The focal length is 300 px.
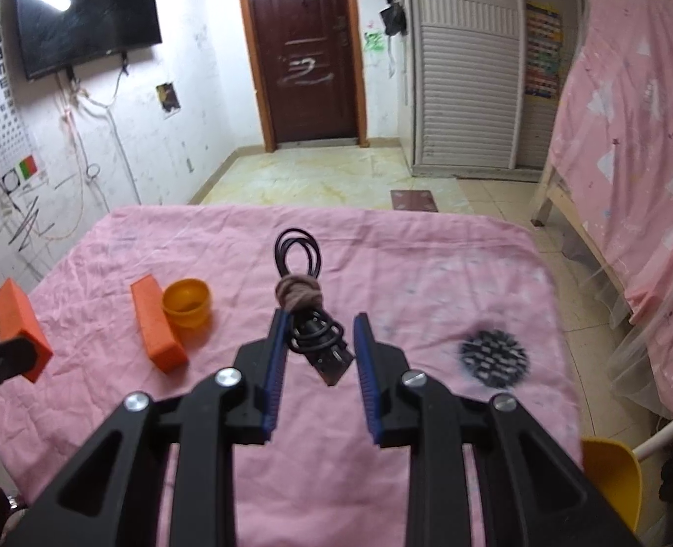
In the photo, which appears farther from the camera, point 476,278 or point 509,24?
point 509,24

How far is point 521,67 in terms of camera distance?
4.355 feet

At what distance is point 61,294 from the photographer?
0.248m

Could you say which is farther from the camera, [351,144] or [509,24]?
[351,144]

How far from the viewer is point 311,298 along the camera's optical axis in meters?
0.121

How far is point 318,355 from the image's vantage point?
0.363 feet

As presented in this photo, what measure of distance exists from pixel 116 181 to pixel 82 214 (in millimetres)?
274

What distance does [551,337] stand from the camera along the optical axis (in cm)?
18.4

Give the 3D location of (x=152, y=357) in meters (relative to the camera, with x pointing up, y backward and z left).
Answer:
(-0.060, -0.175, 0.125)

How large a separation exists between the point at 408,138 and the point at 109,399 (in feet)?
6.901

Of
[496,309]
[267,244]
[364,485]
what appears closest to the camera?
[364,485]

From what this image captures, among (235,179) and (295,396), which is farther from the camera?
(235,179)

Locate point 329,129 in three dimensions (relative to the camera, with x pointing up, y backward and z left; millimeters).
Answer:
(1238, -2411, 47)

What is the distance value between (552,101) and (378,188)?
4.841 feet

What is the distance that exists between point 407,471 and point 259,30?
2717 mm

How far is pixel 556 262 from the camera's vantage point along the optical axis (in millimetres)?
1258

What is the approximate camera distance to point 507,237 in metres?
0.262

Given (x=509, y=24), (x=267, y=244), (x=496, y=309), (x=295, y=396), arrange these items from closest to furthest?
1. (x=295, y=396)
2. (x=496, y=309)
3. (x=267, y=244)
4. (x=509, y=24)

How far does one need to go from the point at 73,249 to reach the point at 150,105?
146.3 cm

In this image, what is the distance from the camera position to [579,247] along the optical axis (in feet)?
3.866

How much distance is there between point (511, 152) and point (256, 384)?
2264mm

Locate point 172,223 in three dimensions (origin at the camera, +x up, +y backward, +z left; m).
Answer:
(0.059, -0.332, 0.202)

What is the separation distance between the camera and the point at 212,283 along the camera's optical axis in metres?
0.256
